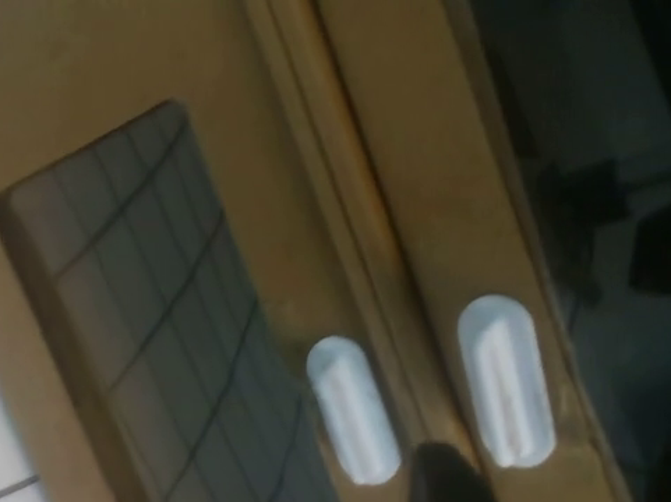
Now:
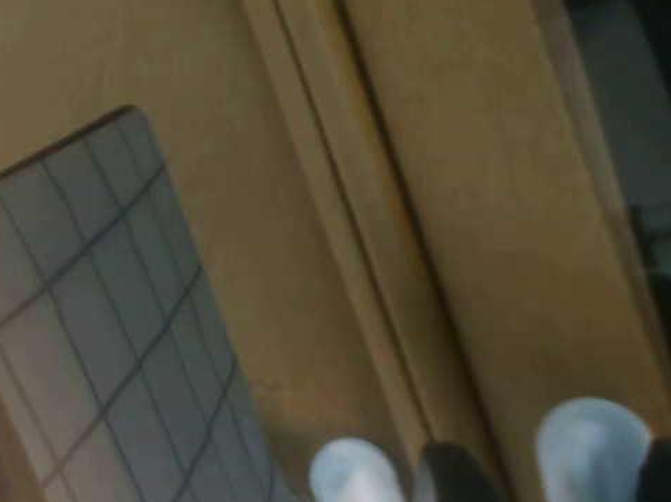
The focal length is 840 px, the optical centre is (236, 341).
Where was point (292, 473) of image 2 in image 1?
[297, 368]
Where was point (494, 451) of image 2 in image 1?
[437, 339]
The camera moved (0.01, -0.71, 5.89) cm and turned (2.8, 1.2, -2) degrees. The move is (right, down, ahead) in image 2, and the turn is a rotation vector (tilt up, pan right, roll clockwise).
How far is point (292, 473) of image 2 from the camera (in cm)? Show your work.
In image 1: (297, 368)
Lens distortion: small
Without the rotation = (297, 368) rotated by (-2.8, -1.2, 2) degrees = (278, 411)
Shift in y = 411 − 473 = -62 px
Pixels from centre = 411 − 341 = 70 px
Depth = (focal length × move down − pixels from centre × move ahead) ÷ shift = (840 × (-0.71) − 70 × 5.89) ÷ (-62) = (-596.4 − 412.3) ÷ (-62) = -1008.7 ÷ (-62) = 16.3 cm
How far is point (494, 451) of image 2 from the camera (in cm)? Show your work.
In image 1: (437, 339)
Lens distortion: small
Without the rotation = (437, 339) rotated by (-2.8, -1.2, 2) degrees = (418, 387)
Shift in x = 418 − 494 = -76 px
Pixels from centre = 418 − 236 = 182 px
Depth = (focal length × move right − pixels from centre × move ahead) ÷ shift = (840 × 0.01 − 182 × 5.89) ÷ (-76) = (8.4 − 1071.98) ÷ (-76) = -1063.58 ÷ (-76) = 14.0 cm
